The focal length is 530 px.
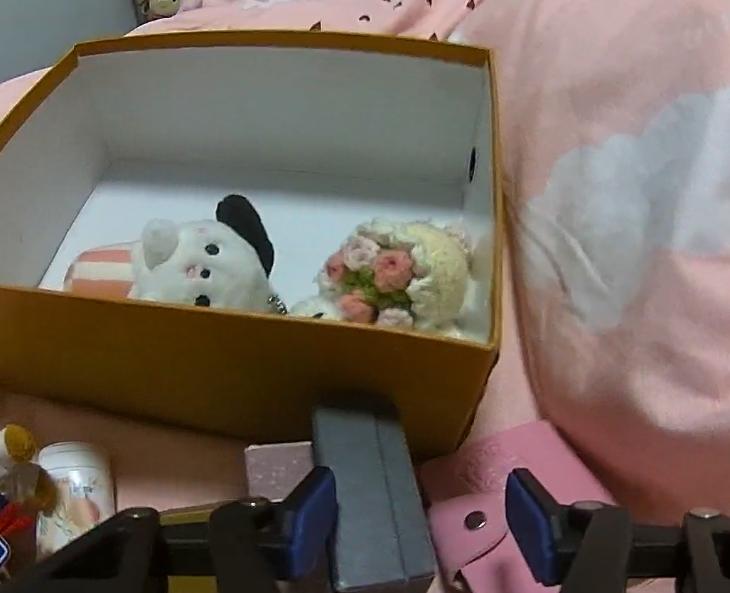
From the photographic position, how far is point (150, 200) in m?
0.388

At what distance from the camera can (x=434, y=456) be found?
0.765ft

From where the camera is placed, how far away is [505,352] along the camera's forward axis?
0.280 metres

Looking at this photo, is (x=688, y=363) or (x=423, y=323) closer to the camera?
(x=688, y=363)

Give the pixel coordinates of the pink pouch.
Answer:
(487, 535)

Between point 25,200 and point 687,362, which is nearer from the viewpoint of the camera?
point 687,362

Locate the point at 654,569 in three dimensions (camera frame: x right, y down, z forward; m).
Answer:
(0.051, 0.048, 0.075)

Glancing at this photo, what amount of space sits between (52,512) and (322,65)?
0.305 m

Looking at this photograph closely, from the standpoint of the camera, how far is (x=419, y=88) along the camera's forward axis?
0.334 m

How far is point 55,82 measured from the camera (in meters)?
0.311

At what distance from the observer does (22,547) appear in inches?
7.97

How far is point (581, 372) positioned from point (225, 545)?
180 millimetres

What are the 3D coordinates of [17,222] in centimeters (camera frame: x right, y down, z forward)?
(-23.2, -5.5, 29.7)

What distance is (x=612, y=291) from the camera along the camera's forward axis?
8.00 inches

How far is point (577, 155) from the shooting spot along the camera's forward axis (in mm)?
235

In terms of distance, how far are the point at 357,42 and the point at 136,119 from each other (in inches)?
7.28

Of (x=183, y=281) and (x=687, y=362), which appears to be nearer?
(x=687, y=362)

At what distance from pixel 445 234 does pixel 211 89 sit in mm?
209
